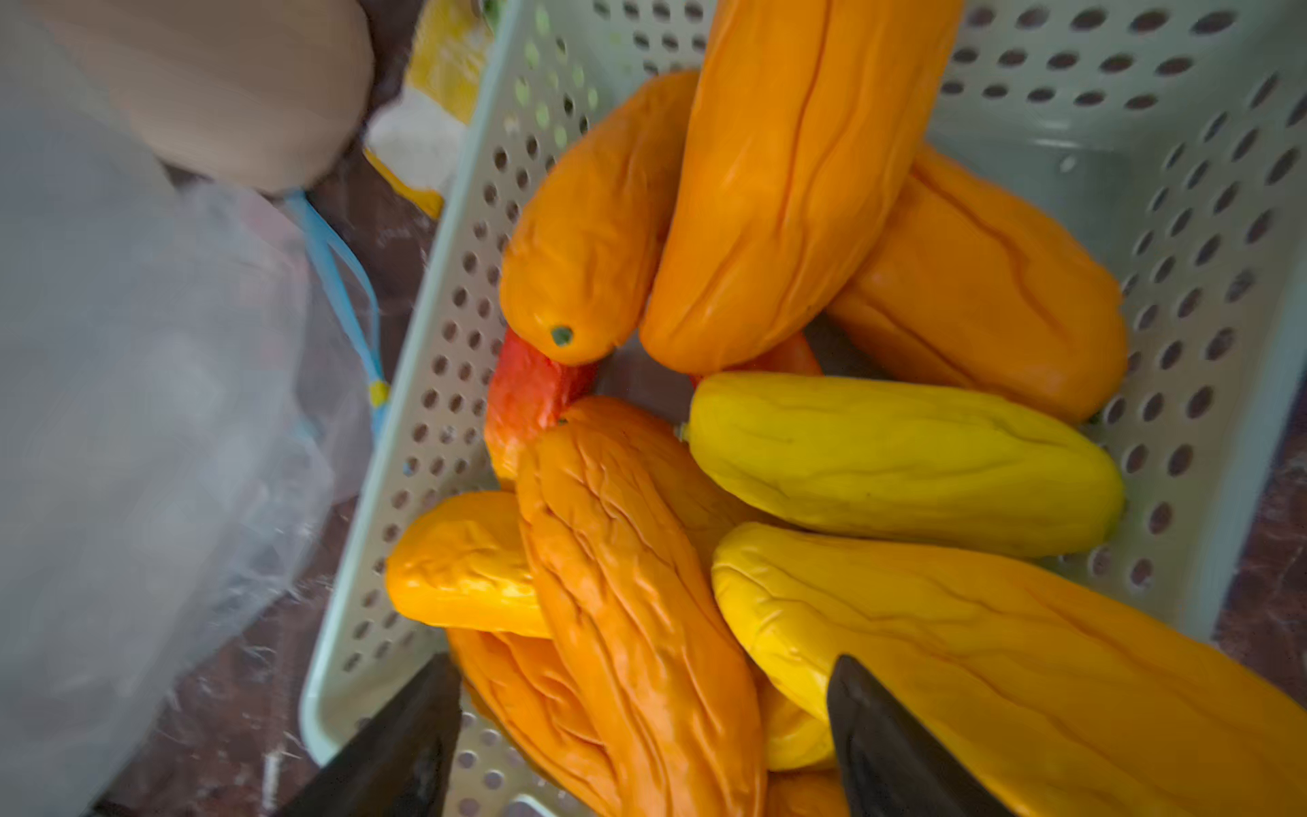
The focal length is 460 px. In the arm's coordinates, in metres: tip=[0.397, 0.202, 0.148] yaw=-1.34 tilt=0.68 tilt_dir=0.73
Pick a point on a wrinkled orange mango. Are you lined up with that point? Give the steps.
Wrinkled orange mango: at (636, 601)
Spot straight below the gripper: (699, 607)
Offset right in the image ≈ -0.016 m
Offset up in the image ≈ 0.003 m
Image right, in the arm's axes = (cos(yaw), sin(yaw)) = (cos(-1.34), sin(-1.34)) = (0.229, -0.973)
Image up, in the arm's axes = (-sin(yaw), cos(yaw)) = (0.973, 0.229)
Move = offset right * image right + offset up * image up = -0.016 * (0.229, -0.973) + 0.003 * (0.973, 0.229) = (-0.001, 0.016) m
Goal = tip + move = (0.397, 0.202) + (-0.001, 0.016) = (0.396, 0.218) m
Distance to move = sqrt((-0.001)^2 + 0.016^2) = 0.016 m
Lined up (within 0.02 m)? 0.016 < 0.02, so yes
